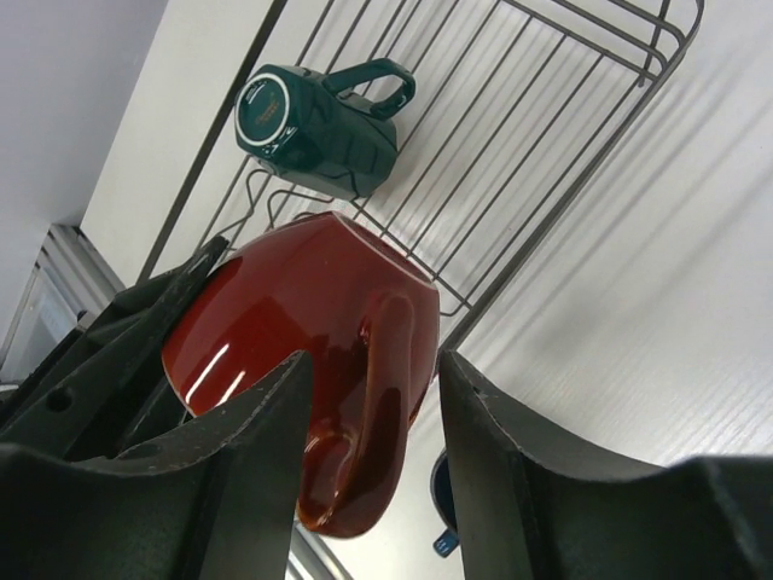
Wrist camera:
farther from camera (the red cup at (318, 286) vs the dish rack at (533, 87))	dish rack
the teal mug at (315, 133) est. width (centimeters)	8.0
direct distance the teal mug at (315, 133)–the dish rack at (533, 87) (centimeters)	16.7
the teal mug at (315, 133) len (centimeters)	12.5
